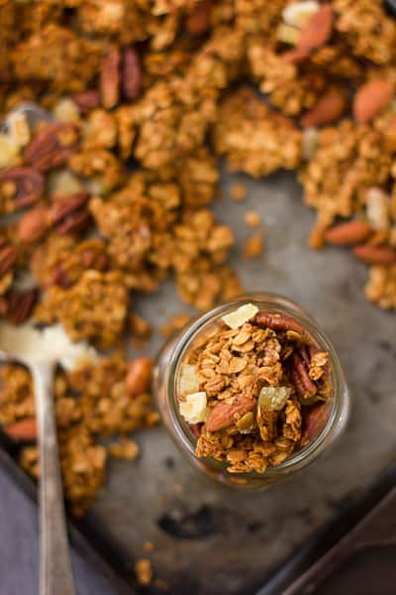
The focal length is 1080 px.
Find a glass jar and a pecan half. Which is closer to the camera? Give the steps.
Glass jar: pixel (183, 428), depth: about 44.6 cm
Pecan half: pixel (110, 77), depth: about 53.2 cm
Compare the depths: 44.6 < 53.2
Closer to the camera: glass jar
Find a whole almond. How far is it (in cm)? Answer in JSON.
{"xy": [228, 413], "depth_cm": 42.5}
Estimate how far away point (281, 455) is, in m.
0.43
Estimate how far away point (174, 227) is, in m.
0.54
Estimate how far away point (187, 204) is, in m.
0.54
